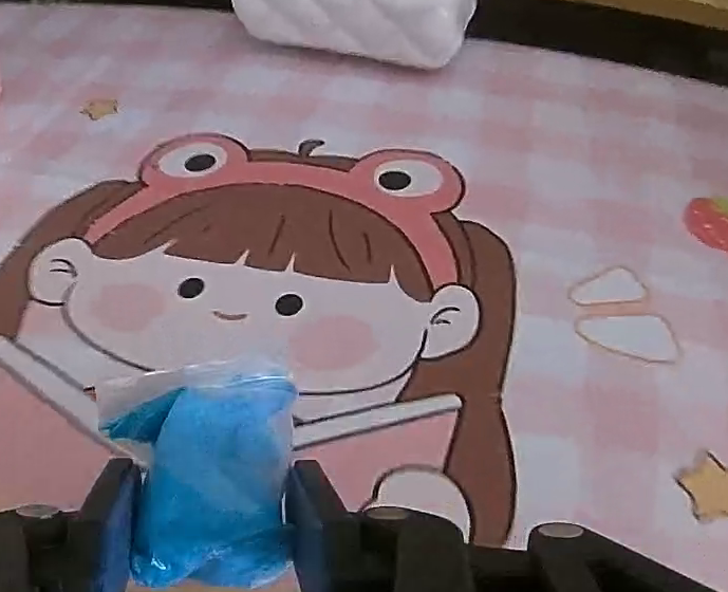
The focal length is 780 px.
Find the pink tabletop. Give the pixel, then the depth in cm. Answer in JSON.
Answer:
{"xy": [604, 96], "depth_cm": 39.7}

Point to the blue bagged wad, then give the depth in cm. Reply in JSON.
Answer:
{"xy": [209, 477], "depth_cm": 12.4}

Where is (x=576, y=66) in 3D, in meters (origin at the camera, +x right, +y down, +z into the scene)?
(0.123, -0.127, 0.422)

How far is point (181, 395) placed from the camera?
13.6 centimetres

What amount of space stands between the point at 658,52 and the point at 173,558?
16.83 inches

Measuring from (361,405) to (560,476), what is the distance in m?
0.066

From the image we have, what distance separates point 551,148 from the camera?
1.175ft

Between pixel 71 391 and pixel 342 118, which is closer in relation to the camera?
pixel 71 391

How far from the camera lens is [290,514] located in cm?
12.1

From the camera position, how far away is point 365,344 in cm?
26.5

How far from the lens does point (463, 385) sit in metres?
0.253

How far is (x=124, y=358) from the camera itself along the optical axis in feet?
0.842

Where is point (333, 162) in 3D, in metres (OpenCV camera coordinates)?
(-0.013, -0.059, 0.345)

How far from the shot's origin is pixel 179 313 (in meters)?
0.274

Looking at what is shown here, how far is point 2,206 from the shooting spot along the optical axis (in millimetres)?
319

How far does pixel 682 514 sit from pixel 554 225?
0.445 ft

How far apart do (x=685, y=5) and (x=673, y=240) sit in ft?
0.620

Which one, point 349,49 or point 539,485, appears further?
point 349,49
